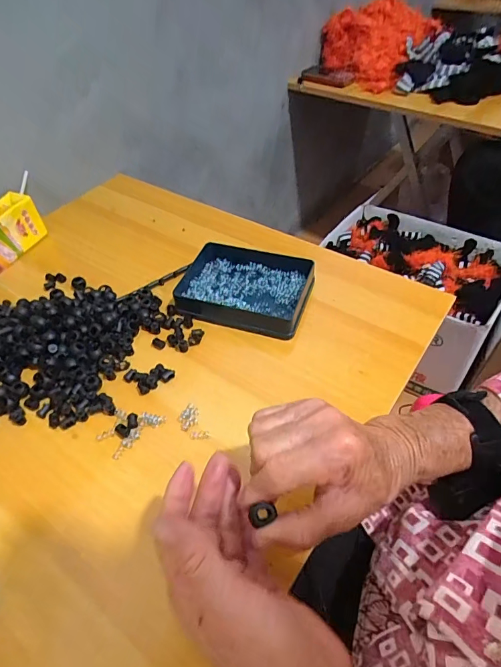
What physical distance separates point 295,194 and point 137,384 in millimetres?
990

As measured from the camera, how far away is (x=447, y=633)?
0.767ft

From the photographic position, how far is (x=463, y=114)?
88.8cm

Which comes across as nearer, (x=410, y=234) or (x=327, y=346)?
(x=327, y=346)

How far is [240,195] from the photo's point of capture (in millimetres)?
1115

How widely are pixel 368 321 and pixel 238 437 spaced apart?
20.8cm

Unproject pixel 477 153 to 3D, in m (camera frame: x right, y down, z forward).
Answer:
(0.484, -0.383, 0.877)

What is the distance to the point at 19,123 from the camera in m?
0.577

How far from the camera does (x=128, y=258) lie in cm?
56.9

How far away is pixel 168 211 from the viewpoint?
2.123 ft

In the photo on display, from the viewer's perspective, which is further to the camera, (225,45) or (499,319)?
(225,45)

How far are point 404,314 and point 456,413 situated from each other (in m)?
0.185

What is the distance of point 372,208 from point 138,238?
675 mm

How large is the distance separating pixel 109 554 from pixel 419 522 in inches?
9.80

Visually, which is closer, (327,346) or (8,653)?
(8,653)

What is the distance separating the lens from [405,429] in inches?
12.07

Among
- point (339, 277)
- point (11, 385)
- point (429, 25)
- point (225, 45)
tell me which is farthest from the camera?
point (429, 25)

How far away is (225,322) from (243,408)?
11.2 cm

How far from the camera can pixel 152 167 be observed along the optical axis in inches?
35.31

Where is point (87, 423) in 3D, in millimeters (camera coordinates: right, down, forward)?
(-159, 89, 401)

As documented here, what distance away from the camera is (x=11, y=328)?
45.4 cm

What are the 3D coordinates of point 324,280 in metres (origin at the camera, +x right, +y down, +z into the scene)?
(0.094, -0.067, 0.522)

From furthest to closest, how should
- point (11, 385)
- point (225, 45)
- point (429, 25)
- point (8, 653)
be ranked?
point (429, 25), point (225, 45), point (11, 385), point (8, 653)
